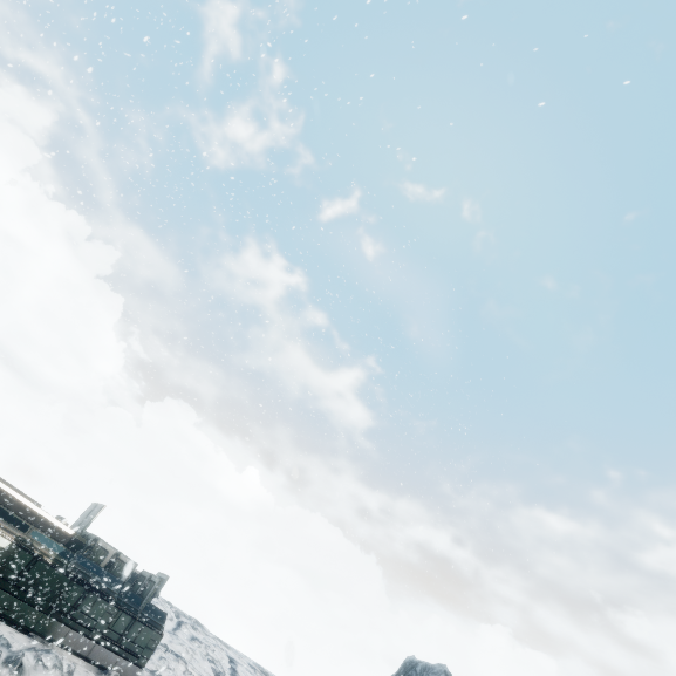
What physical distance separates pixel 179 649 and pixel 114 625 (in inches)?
746

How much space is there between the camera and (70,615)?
22627 millimetres

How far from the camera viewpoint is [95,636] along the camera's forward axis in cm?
2317

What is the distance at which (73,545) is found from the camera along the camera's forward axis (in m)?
25.2

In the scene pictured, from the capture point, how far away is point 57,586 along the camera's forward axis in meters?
22.5

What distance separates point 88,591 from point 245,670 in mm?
35967

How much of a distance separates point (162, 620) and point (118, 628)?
3.05m

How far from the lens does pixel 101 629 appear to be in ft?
76.9

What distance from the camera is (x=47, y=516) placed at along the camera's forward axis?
25210mm

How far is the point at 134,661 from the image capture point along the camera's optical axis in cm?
2419

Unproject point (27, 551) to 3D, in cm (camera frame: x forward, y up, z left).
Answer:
(2192, -1188, 1737)

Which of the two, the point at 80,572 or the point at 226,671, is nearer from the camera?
the point at 80,572

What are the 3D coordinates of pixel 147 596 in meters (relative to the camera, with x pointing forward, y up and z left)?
(25.84, -17.05, 12.59)

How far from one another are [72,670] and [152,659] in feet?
47.3

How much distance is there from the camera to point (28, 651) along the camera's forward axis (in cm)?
1862

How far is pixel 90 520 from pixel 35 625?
7.85 metres

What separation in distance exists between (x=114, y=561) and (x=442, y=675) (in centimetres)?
2673

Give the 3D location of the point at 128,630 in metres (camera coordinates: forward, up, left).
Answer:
(24.31, -18.07, 12.95)

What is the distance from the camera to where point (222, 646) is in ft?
168
